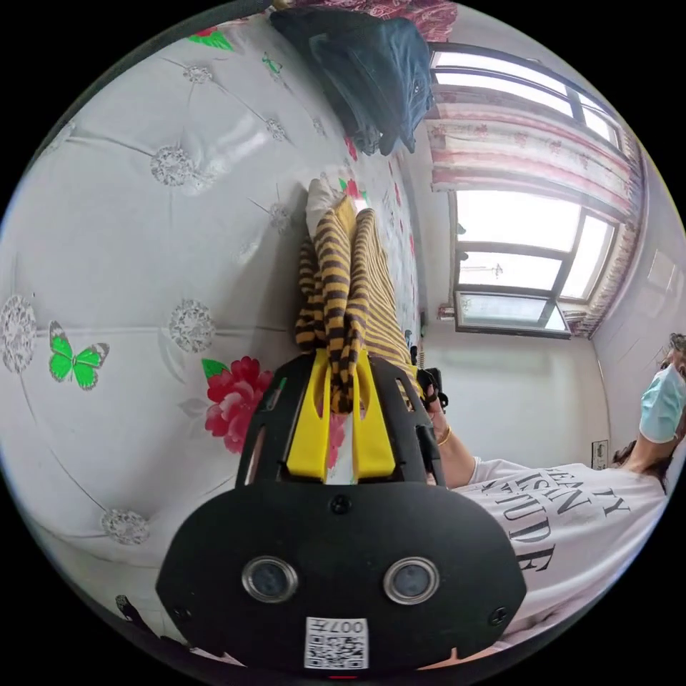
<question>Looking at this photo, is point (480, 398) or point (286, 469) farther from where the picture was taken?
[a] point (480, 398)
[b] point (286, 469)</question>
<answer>a</answer>
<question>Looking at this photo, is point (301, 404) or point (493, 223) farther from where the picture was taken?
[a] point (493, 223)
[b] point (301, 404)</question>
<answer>a</answer>
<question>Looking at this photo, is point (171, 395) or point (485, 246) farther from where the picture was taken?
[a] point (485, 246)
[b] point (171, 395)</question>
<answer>a</answer>
